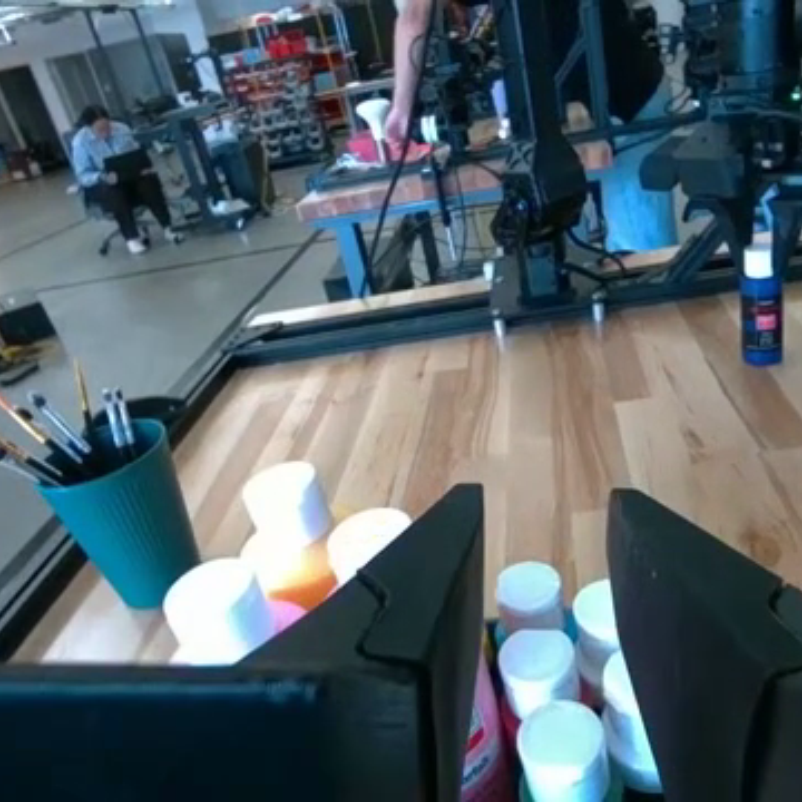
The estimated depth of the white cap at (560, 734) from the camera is 21.9 cm.
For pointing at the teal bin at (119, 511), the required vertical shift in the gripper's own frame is down.
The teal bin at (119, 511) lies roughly 39.8 cm from the fingertips.
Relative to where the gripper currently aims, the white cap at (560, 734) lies 1.3 cm to the right and 11.3 cm down.
